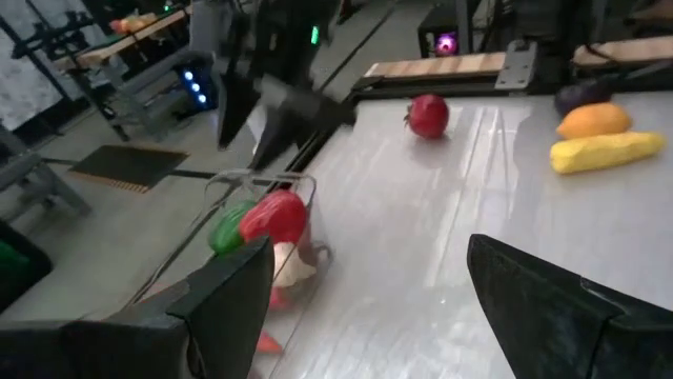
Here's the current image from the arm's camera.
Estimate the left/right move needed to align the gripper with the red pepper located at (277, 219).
left: 0.080 meters
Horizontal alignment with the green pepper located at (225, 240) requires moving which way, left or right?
left
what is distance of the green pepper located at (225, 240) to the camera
roughly 0.412 meters
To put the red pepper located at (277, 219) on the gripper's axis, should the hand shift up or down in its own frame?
down
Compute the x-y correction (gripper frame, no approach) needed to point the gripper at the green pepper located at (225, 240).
left: 0.150 meters, then down: 0.140 meters
